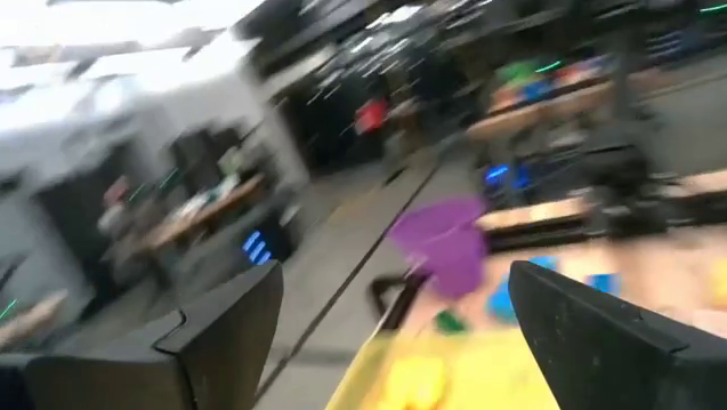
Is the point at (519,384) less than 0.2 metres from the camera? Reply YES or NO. NO.
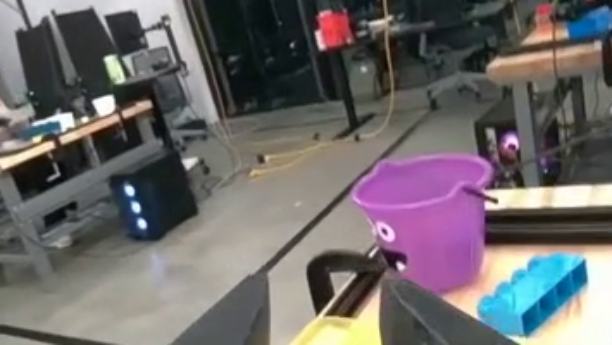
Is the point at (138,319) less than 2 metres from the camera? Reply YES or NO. NO.
